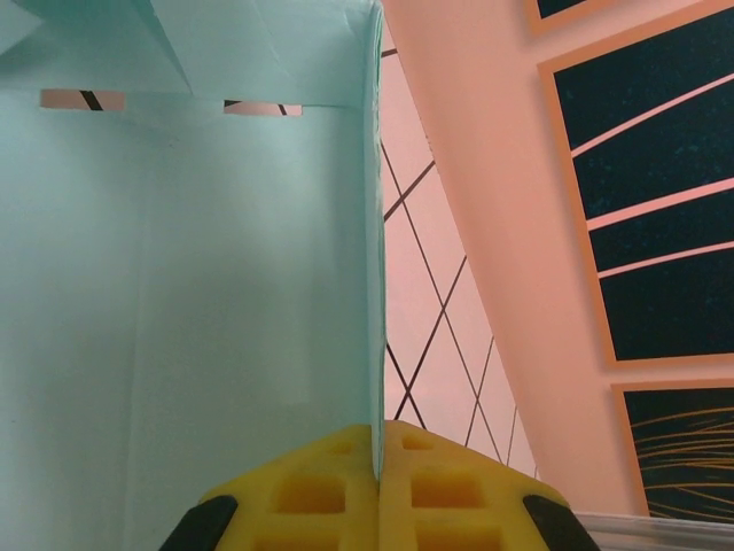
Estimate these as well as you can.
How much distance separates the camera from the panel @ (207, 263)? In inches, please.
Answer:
6 inches
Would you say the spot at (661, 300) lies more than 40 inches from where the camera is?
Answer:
no
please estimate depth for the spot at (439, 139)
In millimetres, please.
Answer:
436 millimetres
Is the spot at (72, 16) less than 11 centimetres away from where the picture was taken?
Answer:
no
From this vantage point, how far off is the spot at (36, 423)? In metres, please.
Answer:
0.11 metres
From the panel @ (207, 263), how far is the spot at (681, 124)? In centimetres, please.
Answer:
40 centimetres
